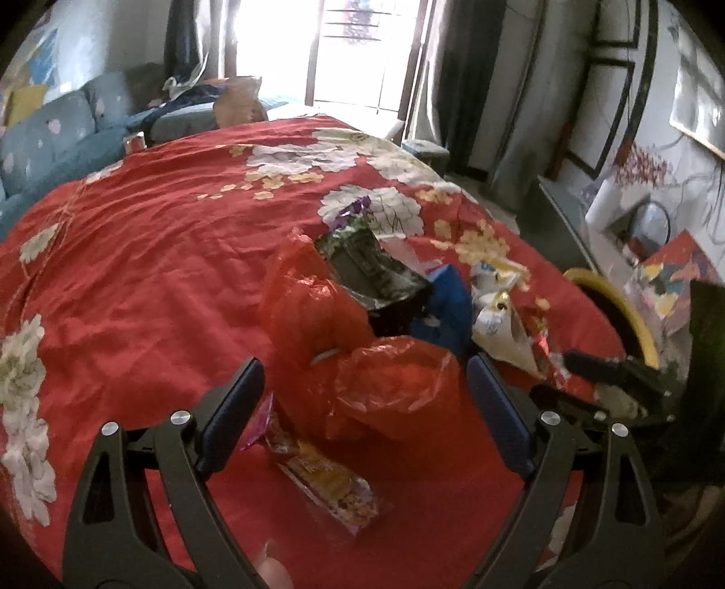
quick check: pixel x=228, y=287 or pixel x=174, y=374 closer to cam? pixel x=174, y=374
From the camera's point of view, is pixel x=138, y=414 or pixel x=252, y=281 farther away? pixel x=252, y=281
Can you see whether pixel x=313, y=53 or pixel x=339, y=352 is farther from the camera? pixel x=313, y=53
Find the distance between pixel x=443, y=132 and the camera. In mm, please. ~1651mm
